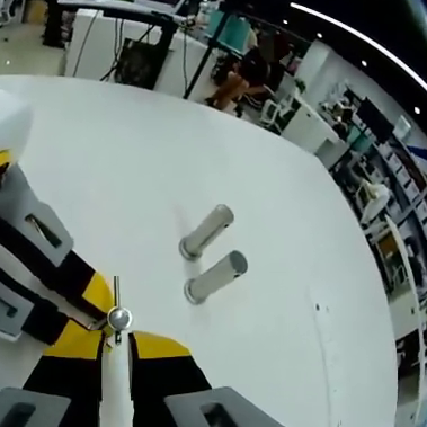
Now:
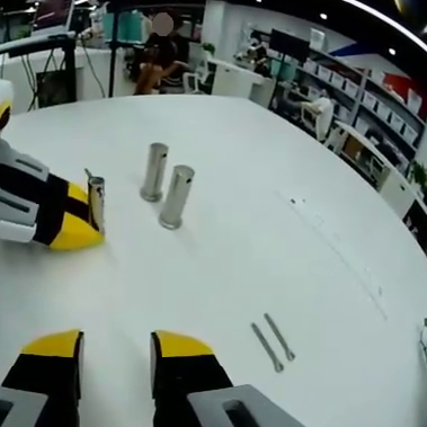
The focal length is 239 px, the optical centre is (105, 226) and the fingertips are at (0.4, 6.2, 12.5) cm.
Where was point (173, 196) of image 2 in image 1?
[212, 279]
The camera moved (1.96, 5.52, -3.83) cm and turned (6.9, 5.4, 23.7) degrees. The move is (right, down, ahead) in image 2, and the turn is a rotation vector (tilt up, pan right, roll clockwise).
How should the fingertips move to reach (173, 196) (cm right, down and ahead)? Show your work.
In image 1: (212, 279)
Lens distortion: significant, but it mostly cancels in the depth
Corrected for the turn = (212, 279) rotated by (-6.9, -5.4, -23.7) degrees = (206, 264)
Disparity in y = 264 - 196 = 68 px
Pixels from centre = 264 - 226 = 38 px
Depth = (focal length * move down - pixels from centre * move ahead) / disparity = (239 * 5.52 - 38 * (-3.83)) / 68 = (1319.28 - (-145.54)) / 68 = 1464.82 / 68 = 21.5 cm
Right of the camera ~ 6.4 cm
Down from the camera ~ -2.7 cm
Offset = (right, down, depth) - fingertips = (6.4, -2.7, 21.5) - (0.4, 6.2, 12.5) = (6.0, -8.9, 9.0) cm
Between the fingers? no
